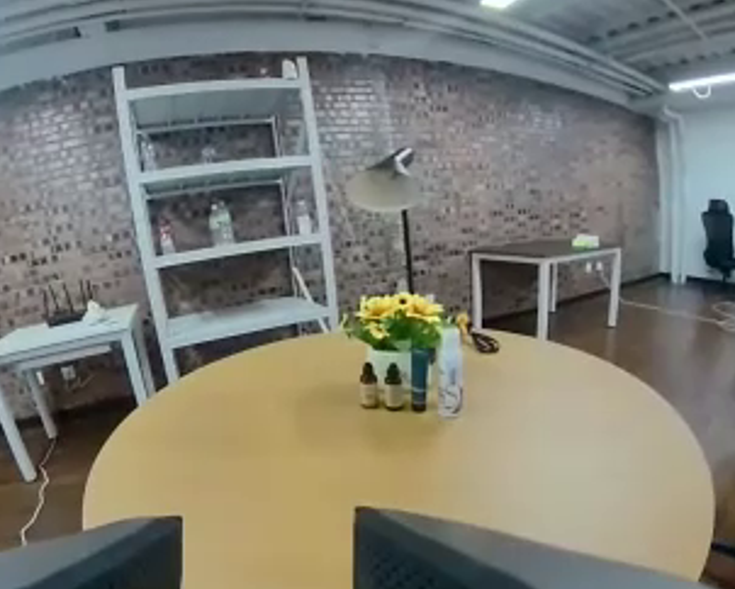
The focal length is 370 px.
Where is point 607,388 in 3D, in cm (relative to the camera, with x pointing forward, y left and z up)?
(64.2, -45.2, -16.0)

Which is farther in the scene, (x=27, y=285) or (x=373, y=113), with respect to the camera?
(x=373, y=113)

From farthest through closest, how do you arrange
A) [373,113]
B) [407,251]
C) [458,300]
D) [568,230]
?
1. [568,230]
2. [458,300]
3. [373,113]
4. [407,251]

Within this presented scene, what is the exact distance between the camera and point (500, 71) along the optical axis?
3299 mm

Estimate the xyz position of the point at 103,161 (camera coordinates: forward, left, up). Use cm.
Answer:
(193.8, 165.7, 92.4)

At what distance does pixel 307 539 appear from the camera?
1.120 feet

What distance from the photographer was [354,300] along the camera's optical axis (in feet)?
9.384

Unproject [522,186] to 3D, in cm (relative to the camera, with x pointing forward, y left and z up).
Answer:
(355.4, -151.2, 104.6)

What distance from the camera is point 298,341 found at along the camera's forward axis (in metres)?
1.041

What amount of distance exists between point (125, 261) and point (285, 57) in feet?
6.116

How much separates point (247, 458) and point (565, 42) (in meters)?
4.084

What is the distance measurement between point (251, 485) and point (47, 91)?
2.821 meters

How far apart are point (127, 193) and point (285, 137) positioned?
3.802 ft

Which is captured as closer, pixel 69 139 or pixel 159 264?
pixel 159 264

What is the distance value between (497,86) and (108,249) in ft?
11.851

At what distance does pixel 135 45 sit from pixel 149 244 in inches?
61.44

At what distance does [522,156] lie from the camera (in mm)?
3525

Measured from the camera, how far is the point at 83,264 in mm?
1937

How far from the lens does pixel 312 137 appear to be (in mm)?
1933

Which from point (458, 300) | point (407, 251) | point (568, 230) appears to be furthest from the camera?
point (568, 230)

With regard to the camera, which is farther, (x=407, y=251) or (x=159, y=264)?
(x=159, y=264)

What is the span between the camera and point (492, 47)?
322.2 centimetres

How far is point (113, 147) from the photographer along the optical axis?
1959 millimetres
